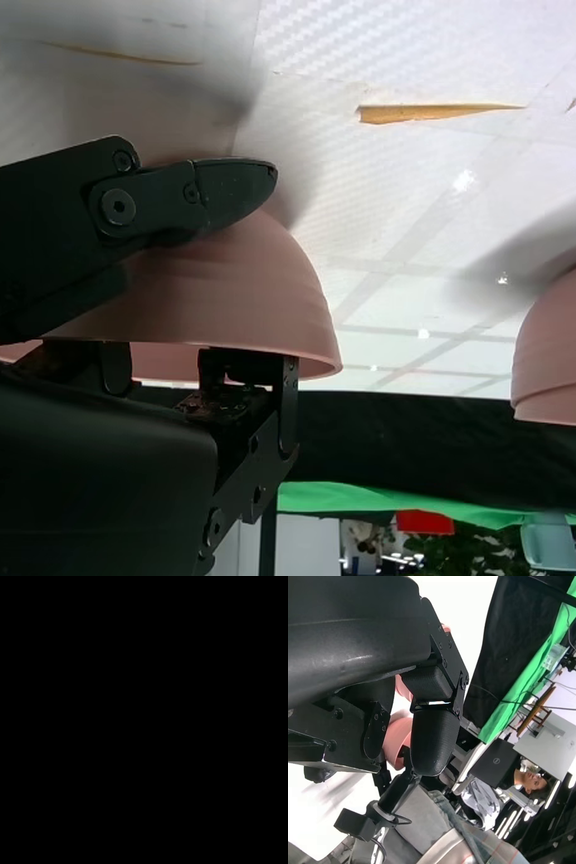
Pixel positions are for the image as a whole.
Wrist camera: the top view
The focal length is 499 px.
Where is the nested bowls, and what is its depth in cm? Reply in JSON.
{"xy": [575, 354], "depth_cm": 19.2}
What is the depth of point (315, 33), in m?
0.12
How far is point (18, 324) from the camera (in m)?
0.08
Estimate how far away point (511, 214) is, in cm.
18.8
